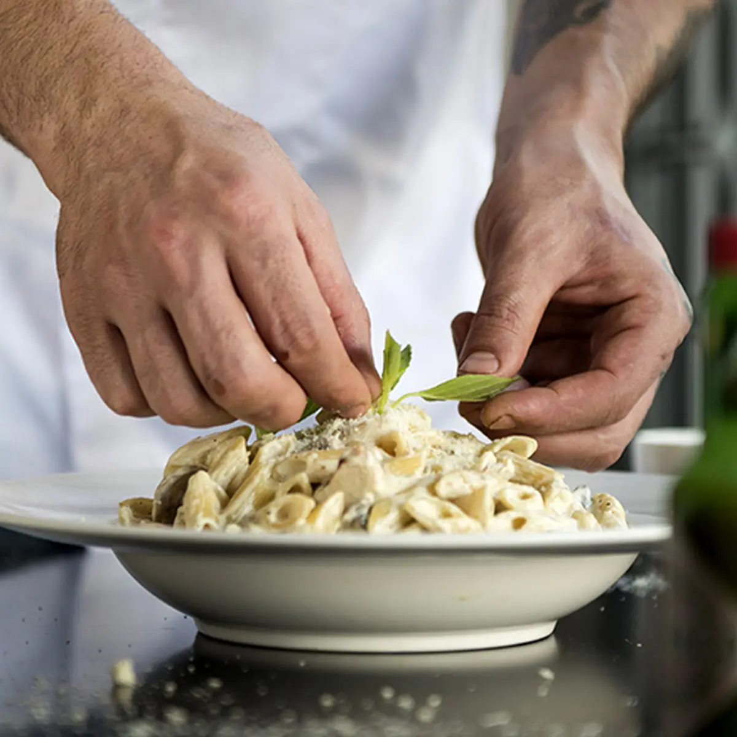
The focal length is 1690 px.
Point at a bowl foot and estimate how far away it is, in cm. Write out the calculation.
Location: (377, 640)
Opposite edges: (200, 631), (548, 634)
Apparent size = √((548 − 200)² + (634 − 631)²) = 348 px
Actual size ≈ 13.5 cm
Distance from the camera = focal length × actual size ÷ apparent size = 1690 × 13.5 ÷ 348 = 65.6 cm
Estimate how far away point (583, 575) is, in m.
0.651
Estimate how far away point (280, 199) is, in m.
0.683
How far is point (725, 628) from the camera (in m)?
0.455
